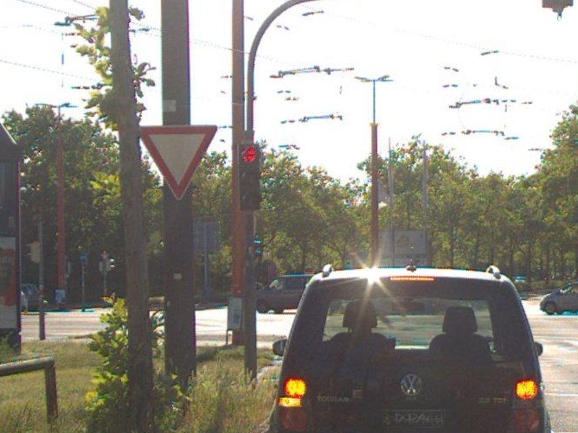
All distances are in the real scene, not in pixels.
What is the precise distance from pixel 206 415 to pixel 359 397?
554 centimetres

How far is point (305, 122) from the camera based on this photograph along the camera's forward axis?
110 ft

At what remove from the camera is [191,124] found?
14.7m

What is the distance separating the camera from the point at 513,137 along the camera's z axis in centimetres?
3854

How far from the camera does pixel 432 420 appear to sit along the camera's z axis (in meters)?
7.90

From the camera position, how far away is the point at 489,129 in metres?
36.3

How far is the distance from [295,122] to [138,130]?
21134 mm

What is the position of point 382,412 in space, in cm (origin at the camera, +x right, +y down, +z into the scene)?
(53, 107, 798)

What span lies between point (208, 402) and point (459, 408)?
638cm

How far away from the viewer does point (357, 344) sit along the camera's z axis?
31.6ft

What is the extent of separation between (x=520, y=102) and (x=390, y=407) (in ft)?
110

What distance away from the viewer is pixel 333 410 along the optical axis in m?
7.98

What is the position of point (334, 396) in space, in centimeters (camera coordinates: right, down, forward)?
(26, 97, 792)

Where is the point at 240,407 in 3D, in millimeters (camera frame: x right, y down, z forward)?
(-489, 1834, 14115)

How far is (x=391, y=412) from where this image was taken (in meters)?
7.98

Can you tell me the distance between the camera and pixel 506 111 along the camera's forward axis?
3621cm
